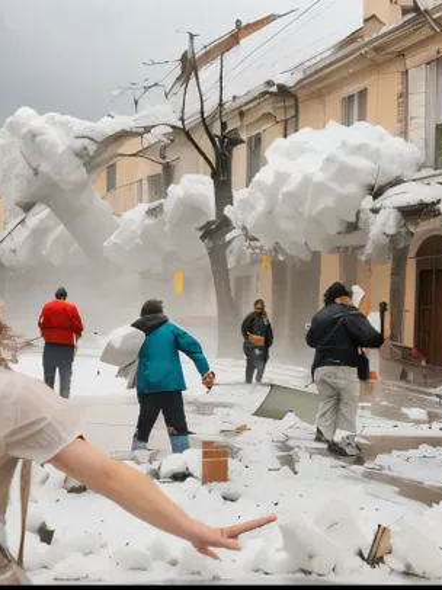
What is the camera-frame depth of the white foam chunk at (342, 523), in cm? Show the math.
Edge pixels: (322, 506), (367, 548)
Real size across the view ≈ 29.3 cm
Size in pixels = √((367 − 322)² + (548 − 506)²) = 62 px
Focal length ≈ 780 px
Depth = focal length × real size ÷ size in pixels = 780 × 29.3 ÷ 62 = 368.6 cm
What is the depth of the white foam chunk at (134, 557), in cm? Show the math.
Edge pixels: (113, 556), (151, 558)
Real size across the view ≈ 17.6 cm
Size in pixels = √((151 − 113)² + (558 − 556)²) = 38 px
Depth = focal length × real size ÷ size in pixels = 780 × 17.6 ÷ 38 = 361.3 cm
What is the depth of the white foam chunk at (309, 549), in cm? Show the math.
Edge pixels: (280, 523), (333, 572)
Real size across the view ≈ 33.2 cm
Size in pixels = √((333 − 280)² + (572 − 523)²) = 72 px
Depth = focal length × real size ÷ size in pixels = 780 × 33.2 ÷ 72 = 359.7 cm
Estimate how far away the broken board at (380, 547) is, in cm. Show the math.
Edge pixels: (386, 526), (371, 566)
Real size across the view ≈ 20.5 cm
Size in pixels = √((386 − 371)² + (566 − 526)²) = 43 px
Depth = focal length × real size ÷ size in pixels = 780 × 20.5 ÷ 43 = 371.9 cm
